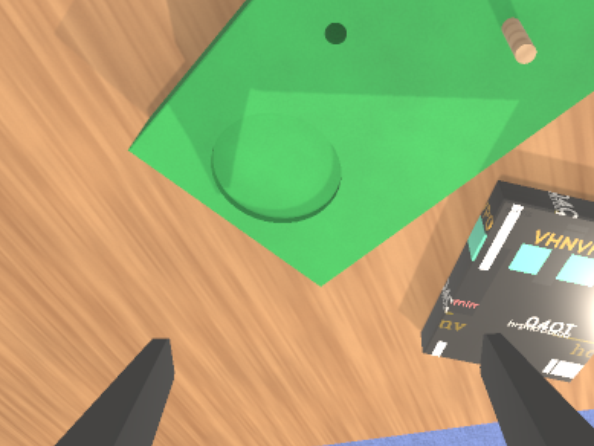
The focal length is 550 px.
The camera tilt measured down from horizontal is 51 deg.
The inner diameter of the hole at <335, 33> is 0.6 cm.
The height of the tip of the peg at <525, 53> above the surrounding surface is 2.0 cm.
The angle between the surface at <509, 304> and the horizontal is 0 deg.
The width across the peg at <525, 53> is 0.5 cm.
